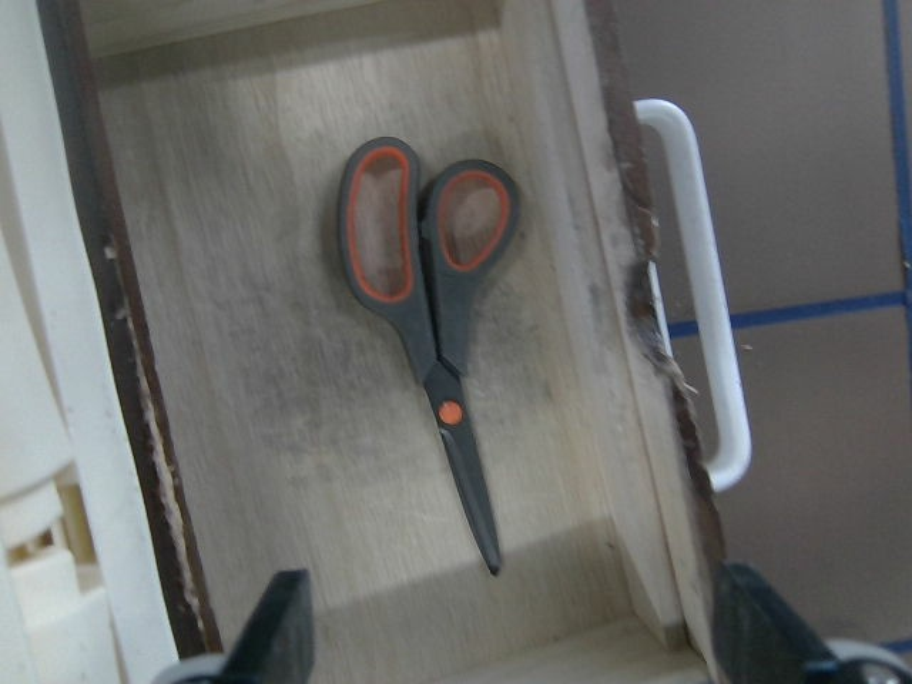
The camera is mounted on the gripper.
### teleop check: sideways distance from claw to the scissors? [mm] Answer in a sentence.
Measured left/right from the fingertips, the scissors sit 22 mm to the left.

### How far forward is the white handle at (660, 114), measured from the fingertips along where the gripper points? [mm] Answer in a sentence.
Ignoring sideways offset, the white handle is ahead of the fingertips along the gripper's pointing direction by 113 mm.

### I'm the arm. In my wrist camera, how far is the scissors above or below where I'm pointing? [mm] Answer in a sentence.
In gripper coordinates, the vertical delta from the gripper's pointing axis to the scissors is 85 mm up.

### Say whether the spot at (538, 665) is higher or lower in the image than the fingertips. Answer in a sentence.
In the image, the spot at (538, 665) appears lower than the fingertips.

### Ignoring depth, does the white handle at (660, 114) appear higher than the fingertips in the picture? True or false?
True.

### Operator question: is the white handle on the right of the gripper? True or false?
true

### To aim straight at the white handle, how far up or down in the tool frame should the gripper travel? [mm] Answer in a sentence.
On the wrist cam picture, the white handle is away from where the fingers aim, vertically, by 137 mm up.

